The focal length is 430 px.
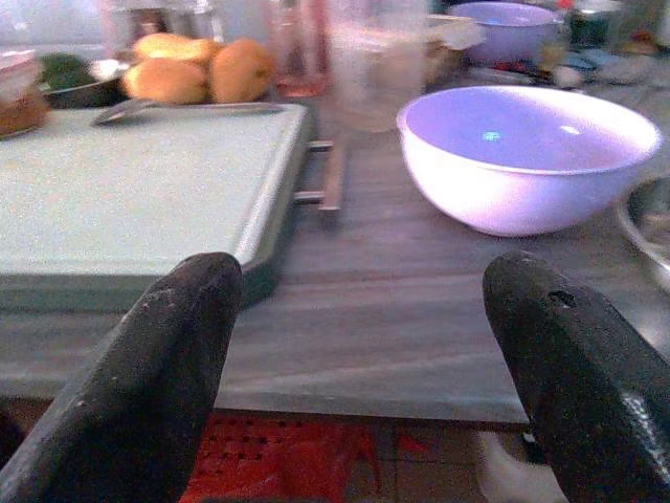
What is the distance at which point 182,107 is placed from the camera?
0.425 meters

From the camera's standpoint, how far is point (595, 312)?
7.0 centimetres

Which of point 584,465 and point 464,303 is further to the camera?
point 464,303

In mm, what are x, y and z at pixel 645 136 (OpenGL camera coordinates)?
(170, 65, -232)

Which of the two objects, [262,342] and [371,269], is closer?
[262,342]

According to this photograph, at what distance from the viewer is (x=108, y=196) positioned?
0.287 meters

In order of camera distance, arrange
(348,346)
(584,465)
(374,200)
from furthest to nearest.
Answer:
1. (374,200)
2. (348,346)
3. (584,465)

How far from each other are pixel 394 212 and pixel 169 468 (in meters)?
0.241

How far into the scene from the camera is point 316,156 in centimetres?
35.1

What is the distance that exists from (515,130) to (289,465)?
1.211ft

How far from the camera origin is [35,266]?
22.3 cm

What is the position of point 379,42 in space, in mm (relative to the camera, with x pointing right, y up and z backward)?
(35, 183, -363)

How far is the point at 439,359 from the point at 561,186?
100 millimetres

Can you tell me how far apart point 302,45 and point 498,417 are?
44.9cm

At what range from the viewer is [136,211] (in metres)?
0.268

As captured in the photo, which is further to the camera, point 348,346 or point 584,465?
point 348,346

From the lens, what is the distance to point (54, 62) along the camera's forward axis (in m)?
0.492

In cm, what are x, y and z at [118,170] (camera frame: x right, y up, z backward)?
(-16.7, 6.3, -31.8)

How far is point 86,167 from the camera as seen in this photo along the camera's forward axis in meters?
0.326

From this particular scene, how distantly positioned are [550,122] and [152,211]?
0.272 metres

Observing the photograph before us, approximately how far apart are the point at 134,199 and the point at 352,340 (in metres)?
0.180

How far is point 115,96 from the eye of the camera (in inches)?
19.66

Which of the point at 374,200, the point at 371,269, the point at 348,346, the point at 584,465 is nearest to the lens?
the point at 584,465
